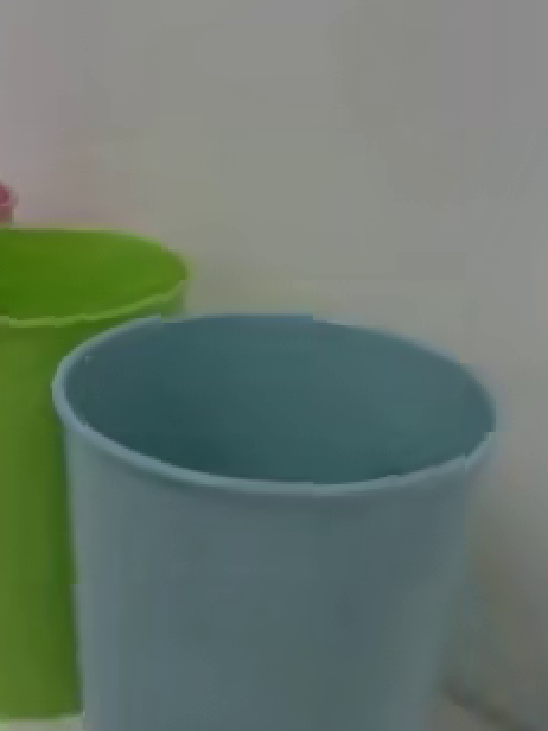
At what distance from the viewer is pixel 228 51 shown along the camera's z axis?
523 mm

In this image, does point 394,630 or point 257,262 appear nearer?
point 394,630

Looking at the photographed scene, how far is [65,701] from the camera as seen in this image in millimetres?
477

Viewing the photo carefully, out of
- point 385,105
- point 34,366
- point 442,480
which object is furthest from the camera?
point 385,105

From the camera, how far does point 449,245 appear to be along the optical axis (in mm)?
458

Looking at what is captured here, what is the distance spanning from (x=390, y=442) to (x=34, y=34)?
1.299 feet

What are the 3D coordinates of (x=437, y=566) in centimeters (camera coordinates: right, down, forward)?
(5.6, 6.8, 31.4)

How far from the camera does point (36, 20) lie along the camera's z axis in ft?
2.05

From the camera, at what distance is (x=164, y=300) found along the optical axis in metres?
0.43

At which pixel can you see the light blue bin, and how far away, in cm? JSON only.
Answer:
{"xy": [278, 646], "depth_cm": 30.1}

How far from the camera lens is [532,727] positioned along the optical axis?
489 millimetres

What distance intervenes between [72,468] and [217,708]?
0.10m

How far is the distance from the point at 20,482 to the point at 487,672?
271 mm

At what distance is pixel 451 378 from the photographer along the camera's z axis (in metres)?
0.38

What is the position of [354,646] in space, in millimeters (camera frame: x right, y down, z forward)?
(27, 94, 306)

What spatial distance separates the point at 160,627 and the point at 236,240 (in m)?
0.29

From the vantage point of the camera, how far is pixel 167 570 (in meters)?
0.30

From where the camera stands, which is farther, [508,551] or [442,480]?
[508,551]
